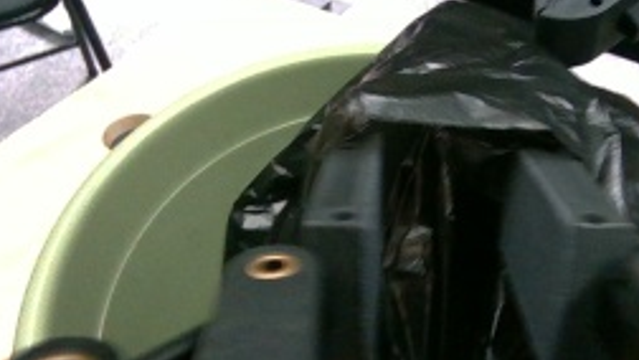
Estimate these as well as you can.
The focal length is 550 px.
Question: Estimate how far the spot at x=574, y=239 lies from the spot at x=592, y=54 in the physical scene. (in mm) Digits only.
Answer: 78

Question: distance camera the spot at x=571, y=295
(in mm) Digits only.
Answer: 75

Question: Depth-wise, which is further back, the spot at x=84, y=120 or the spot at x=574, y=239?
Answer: spot at x=84, y=120

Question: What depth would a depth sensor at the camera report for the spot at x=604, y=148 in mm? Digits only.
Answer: 102

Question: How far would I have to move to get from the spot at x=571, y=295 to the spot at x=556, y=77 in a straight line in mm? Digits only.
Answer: 58

